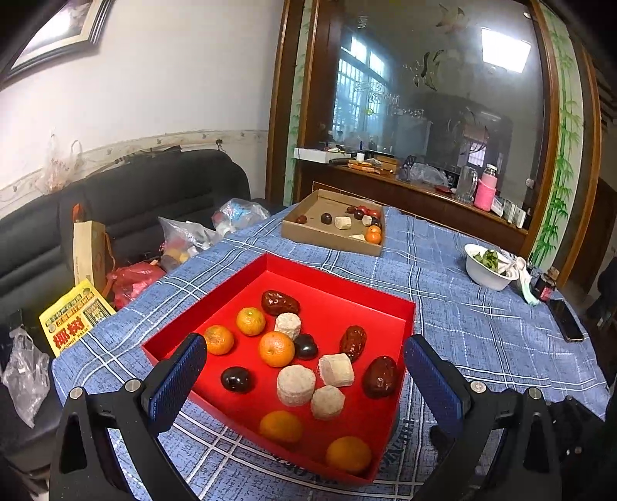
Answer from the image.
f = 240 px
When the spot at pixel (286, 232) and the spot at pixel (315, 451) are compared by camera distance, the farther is the spot at pixel (286, 232).
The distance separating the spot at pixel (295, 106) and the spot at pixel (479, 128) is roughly 1061 millimeters.
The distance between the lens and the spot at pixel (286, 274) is 360 millimeters.
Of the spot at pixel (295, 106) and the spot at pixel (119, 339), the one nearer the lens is the spot at pixel (119, 339).
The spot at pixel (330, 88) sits 1102 millimeters from the camera.
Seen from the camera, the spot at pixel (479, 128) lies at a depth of 699 millimeters.
